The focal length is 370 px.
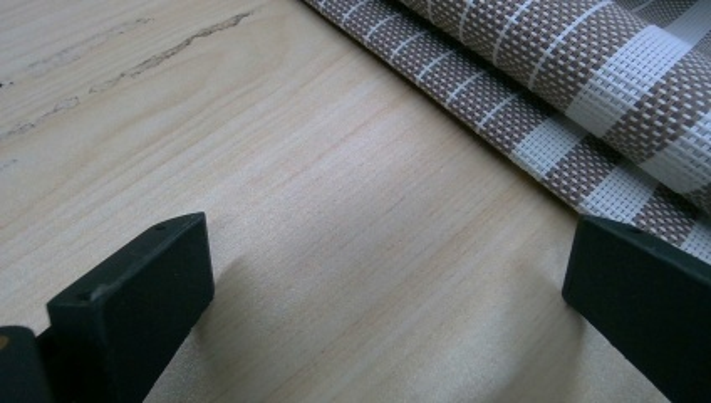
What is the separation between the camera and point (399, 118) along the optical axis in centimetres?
12.3

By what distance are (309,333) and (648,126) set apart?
0.316ft

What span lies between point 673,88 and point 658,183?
0.087 ft

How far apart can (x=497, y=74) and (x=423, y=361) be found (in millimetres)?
88

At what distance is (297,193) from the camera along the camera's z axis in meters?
0.11

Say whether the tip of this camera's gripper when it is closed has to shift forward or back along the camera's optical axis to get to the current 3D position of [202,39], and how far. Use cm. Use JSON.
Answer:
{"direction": "forward", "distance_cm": 2.6}

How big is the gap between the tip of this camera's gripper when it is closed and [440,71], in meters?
0.05

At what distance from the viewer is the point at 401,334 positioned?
0.09 metres

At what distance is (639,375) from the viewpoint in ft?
0.29

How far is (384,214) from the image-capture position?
107 mm

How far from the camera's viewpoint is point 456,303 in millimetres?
96

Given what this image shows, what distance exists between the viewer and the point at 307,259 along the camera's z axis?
0.10 metres

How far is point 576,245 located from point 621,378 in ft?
0.12

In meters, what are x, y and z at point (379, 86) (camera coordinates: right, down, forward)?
(0.009, -0.041, 0.129)

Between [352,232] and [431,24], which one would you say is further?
[431,24]

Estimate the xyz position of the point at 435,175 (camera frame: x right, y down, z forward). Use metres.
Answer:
(0.025, -0.008, 0.113)

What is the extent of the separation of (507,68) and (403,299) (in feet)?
0.23

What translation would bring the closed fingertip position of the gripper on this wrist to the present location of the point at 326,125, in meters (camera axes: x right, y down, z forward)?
(-0.019, -0.033, 0.008)

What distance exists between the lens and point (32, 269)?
0.10 metres

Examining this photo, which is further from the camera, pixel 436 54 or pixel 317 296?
pixel 436 54

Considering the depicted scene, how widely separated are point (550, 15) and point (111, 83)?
144mm

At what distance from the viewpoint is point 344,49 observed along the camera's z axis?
0.451 ft

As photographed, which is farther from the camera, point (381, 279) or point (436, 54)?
point (436, 54)

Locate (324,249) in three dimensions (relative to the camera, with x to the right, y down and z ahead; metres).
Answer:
(-0.009, 0.013, 0.103)

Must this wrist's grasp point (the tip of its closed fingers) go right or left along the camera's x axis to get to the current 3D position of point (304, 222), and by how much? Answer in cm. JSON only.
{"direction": "left", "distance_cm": 2.5}
